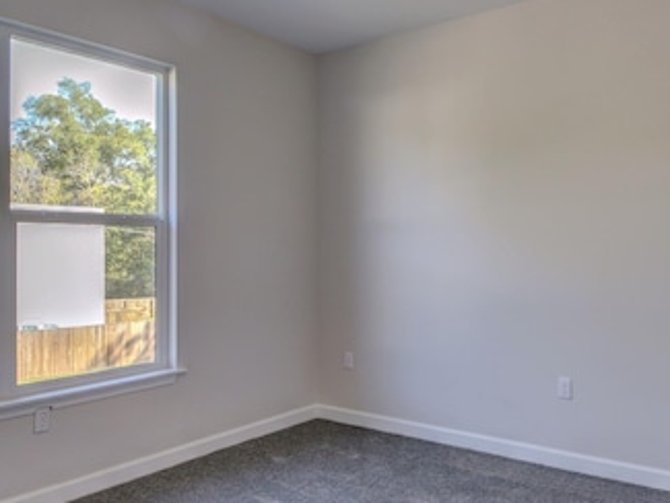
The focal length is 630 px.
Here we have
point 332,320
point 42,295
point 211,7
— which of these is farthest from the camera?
point 332,320

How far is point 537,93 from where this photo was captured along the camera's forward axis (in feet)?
11.8

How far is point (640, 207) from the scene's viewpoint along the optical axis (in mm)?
3239

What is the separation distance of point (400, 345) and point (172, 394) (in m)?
1.49

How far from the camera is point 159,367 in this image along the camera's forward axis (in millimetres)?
3769

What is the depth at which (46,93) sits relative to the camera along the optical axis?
3260 mm

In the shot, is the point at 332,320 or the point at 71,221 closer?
the point at 71,221

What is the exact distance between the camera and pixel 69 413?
3.26m

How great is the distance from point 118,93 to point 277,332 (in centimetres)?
185

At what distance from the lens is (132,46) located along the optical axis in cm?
355

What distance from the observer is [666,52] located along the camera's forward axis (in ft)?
10.3

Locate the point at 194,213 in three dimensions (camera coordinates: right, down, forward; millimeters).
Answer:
(-839, -230, 3874)

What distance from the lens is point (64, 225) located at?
3343 millimetres

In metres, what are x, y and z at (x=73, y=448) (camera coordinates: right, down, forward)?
(-1.32, 1.00, 3.28)

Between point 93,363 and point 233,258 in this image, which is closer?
point 93,363

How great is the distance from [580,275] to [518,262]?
1.21 feet

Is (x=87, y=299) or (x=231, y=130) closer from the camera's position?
(x=87, y=299)

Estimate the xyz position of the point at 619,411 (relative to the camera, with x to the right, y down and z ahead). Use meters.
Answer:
(1.53, 0.86, 3.32)

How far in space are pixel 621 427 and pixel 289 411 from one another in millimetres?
2211

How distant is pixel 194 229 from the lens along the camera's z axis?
3.87 meters

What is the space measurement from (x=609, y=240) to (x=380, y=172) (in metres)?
1.61

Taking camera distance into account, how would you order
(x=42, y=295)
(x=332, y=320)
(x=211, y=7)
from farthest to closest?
1. (x=332, y=320)
2. (x=211, y=7)
3. (x=42, y=295)

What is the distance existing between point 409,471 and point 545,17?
2683mm
